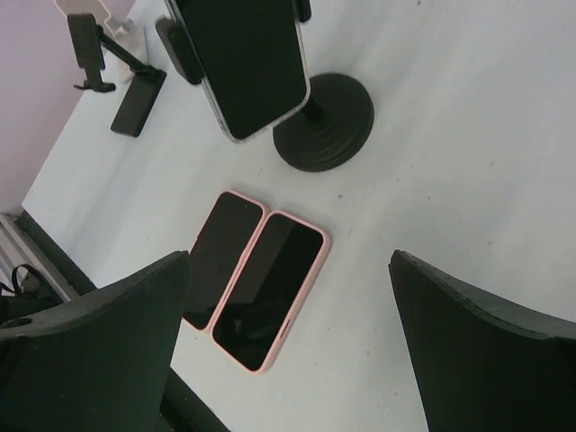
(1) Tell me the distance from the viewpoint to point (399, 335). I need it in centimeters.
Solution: 28.7
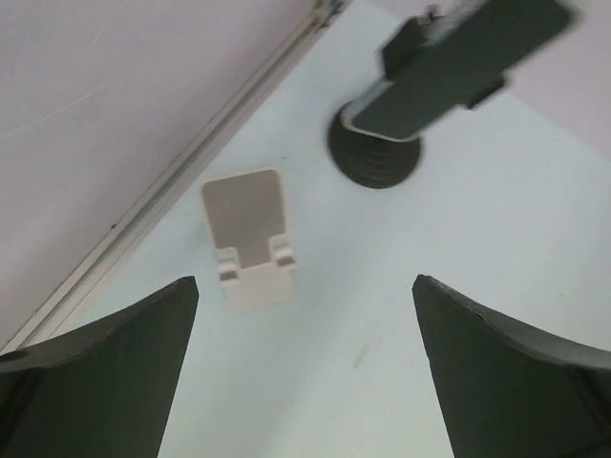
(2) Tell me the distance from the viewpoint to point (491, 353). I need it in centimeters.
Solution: 8.5
